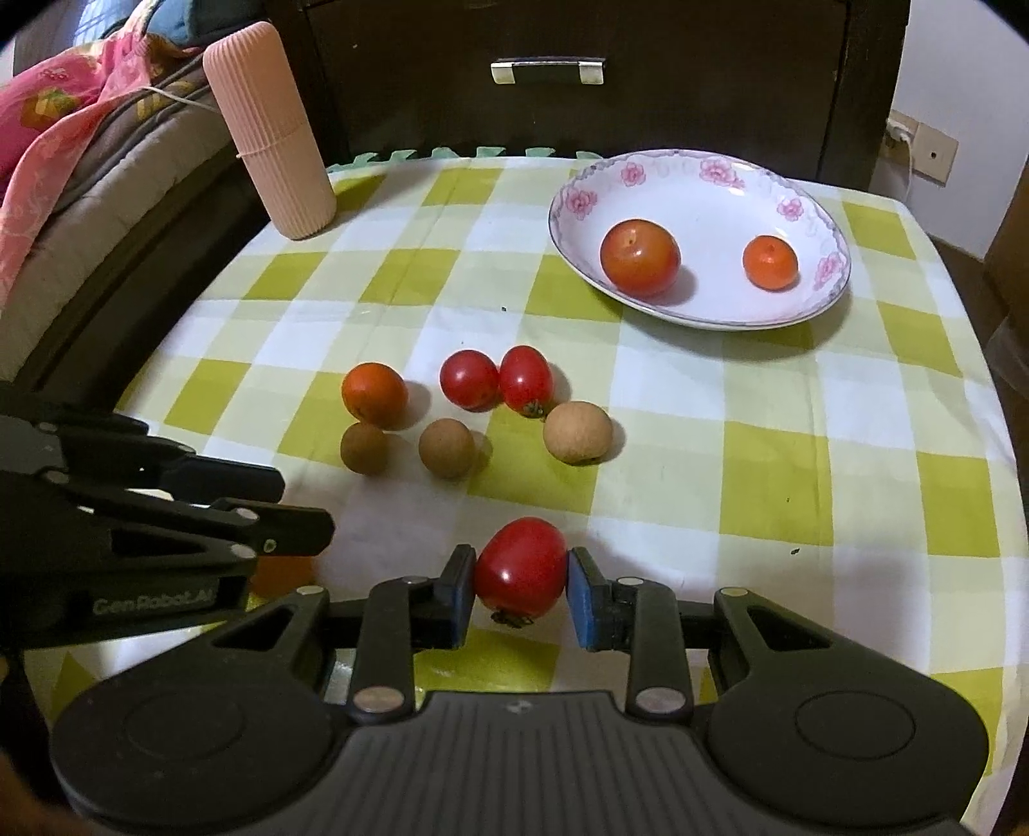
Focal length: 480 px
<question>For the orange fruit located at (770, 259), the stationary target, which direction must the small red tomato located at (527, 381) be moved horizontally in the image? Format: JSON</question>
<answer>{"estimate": "right"}</answer>
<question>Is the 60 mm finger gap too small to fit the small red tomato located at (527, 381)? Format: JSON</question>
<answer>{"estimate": false}</answer>
